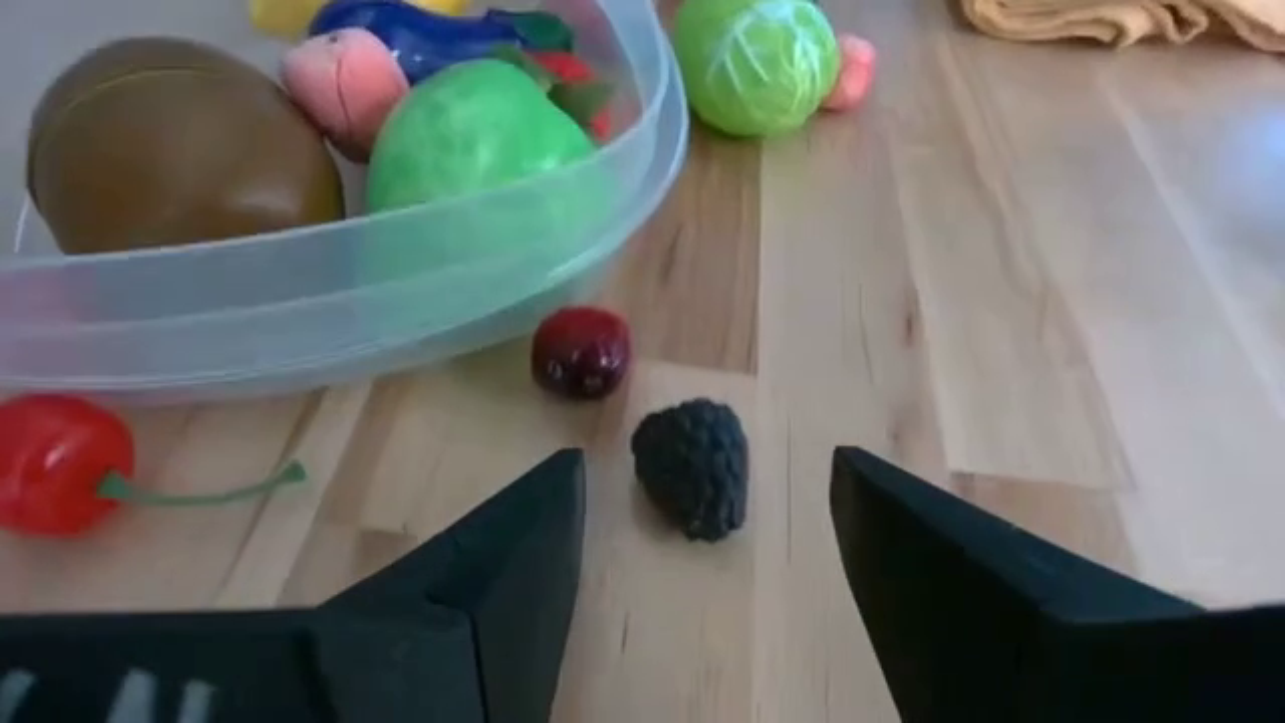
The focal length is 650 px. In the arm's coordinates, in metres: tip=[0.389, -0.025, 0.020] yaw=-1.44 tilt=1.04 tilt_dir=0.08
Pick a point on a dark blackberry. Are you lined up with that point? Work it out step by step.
Dark blackberry: pixel (691, 466)
Spot straight below the gripper: (700, 524)
Error right in the picture ≈ -0.002 m
Error up in the picture ≈ 0.008 m
Picture right, in the arm's axes = (cos(yaw), sin(yaw)) = (cos(-1.44), sin(-1.44)) = (0.130, -0.991)
Picture up, in the arm's axes = (-sin(yaw), cos(yaw)) = (0.991, 0.130)
Move = error right × picture right + error up × picture up = -0.002 × (0.130, -0.991) + 0.008 × (0.991, 0.130) = (0.008, 0.003) m
New position = tip + move = (0.389, -0.025) + (0.008, 0.003) = (0.397, -0.022) m
Distance to move = √(0.008² + 0.003²) = 0.009 m
Lined up (within 0.02 m)? 0.009 < 0.02, so yes
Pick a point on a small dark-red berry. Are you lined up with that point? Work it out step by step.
Small dark-red berry: pixel (583, 352)
Spot straight below the gripper: (700, 524)
Error right in the picture ≈ -0.025 m
Error up in the picture ≈ 0.036 m
Picture right, in the arm's axes = (cos(yaw), sin(yaw)) = (cos(-1.44), sin(-1.44)) = (0.130, -0.991)
Picture up, in the arm's axes = (-sin(yaw), cos(yaw)) = (0.991, 0.130)
Move = error right × picture right + error up × picture up = -0.025 × (0.130, -0.991) + 0.036 × (0.991, 0.130) = (0.032, 0.029) m
New position = tip + move = (0.389, -0.025) + (0.032, 0.029) = (0.421, 0.004) m
Distance to move = √(0.032² + 0.029²) = 0.043 m
Lined up (within 0.02 m)? 0.043 ≥ 0.02, so no
